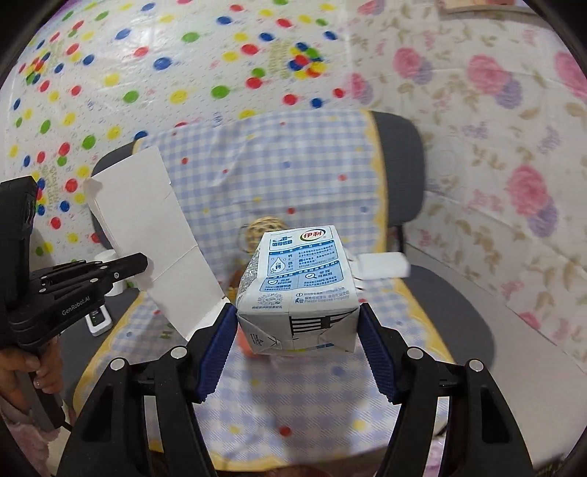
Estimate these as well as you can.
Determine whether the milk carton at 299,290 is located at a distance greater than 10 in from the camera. no
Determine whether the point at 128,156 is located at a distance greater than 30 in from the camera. no
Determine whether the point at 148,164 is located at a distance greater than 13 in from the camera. no
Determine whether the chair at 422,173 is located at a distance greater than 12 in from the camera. yes
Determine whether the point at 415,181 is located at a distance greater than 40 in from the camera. no
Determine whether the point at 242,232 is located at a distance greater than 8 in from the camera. yes
